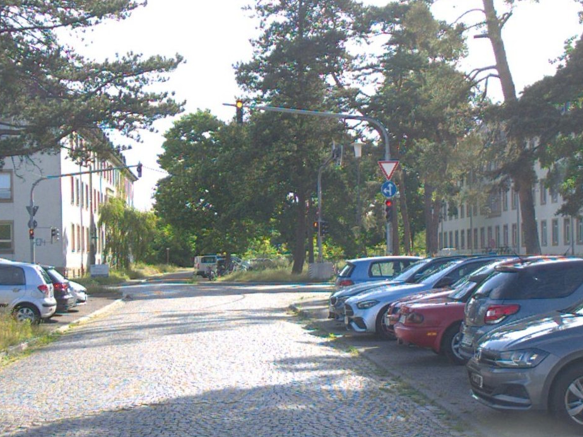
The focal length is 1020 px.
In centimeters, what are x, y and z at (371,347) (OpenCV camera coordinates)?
(141, 215, 1790)

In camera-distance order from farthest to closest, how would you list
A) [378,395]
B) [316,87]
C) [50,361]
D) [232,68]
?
[232,68]
[316,87]
[50,361]
[378,395]

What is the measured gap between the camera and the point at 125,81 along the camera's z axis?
46.7m

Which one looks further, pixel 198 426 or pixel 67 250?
pixel 67 250

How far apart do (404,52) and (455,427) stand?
6157cm

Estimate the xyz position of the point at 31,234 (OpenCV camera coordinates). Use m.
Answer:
(-15.96, 0.95, 62.06)

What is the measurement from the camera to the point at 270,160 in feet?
212

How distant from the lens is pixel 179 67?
4560 centimetres

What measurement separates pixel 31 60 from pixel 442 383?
33152mm

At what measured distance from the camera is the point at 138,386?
12.2 m

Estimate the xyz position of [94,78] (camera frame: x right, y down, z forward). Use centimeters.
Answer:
(-868, -590, 4487)

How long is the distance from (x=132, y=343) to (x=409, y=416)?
9.30 metres

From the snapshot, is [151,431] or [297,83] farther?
[297,83]

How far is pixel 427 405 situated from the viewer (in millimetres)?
11130

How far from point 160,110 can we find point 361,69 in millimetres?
23137

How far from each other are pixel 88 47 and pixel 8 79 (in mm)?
3808

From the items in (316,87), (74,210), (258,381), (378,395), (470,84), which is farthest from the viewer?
(74,210)

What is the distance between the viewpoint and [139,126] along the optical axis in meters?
45.4

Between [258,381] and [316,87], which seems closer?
[258,381]

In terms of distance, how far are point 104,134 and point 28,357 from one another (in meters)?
30.1

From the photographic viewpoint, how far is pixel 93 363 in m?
15.0

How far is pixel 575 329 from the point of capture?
913cm

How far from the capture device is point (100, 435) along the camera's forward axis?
8.65m
